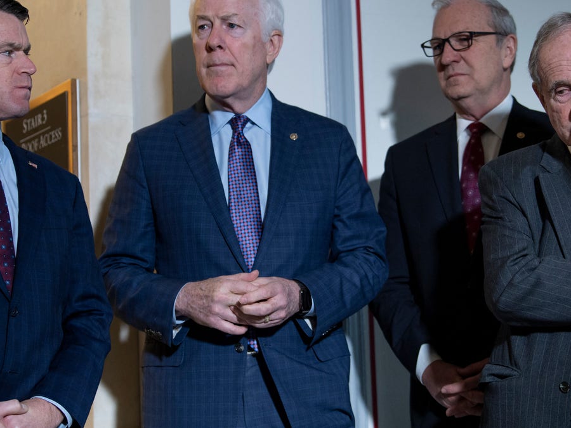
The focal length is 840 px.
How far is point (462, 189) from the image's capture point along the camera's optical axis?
316 cm

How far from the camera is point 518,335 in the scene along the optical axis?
2.39 m

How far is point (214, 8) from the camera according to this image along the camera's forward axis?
2.96 metres

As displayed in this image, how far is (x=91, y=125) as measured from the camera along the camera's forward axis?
3.51 m

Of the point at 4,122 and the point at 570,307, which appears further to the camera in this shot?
the point at 4,122

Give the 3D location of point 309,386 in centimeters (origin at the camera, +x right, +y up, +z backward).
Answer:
(8, -54, -264)

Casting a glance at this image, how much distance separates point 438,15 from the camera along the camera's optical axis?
3.42 metres

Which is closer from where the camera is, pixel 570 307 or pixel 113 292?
pixel 570 307

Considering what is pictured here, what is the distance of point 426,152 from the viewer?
326 cm

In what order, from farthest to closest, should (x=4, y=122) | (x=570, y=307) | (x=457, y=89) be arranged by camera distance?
(x=4, y=122) → (x=457, y=89) → (x=570, y=307)

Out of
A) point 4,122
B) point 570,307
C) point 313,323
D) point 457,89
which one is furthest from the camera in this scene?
point 4,122

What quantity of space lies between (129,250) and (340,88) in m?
1.41

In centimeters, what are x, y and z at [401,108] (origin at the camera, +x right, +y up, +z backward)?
(54, 49, -389)

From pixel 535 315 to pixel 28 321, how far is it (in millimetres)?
1376

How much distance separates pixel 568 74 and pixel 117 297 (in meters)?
1.54

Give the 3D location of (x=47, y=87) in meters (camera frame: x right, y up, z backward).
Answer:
(-1.12, 0.59, -3.96)

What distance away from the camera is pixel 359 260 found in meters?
2.80

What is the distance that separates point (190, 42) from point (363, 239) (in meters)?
1.18

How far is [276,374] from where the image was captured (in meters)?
2.60

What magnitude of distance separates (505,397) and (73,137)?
2090 mm

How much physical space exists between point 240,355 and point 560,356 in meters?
0.96

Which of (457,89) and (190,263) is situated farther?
(457,89)

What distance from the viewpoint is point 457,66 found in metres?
3.28
